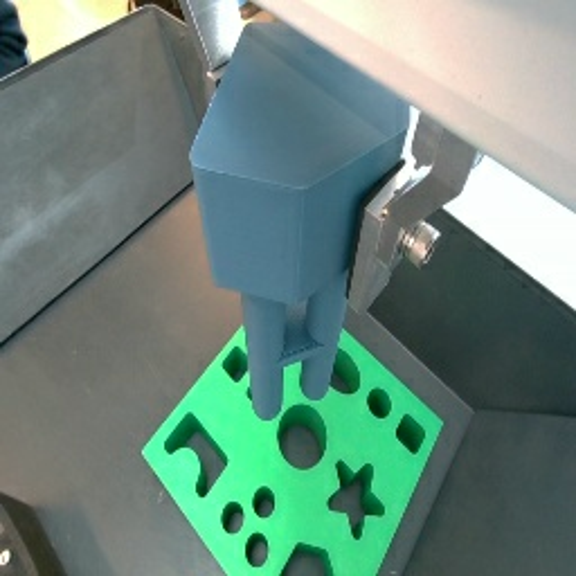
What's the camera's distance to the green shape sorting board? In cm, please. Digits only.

35.4

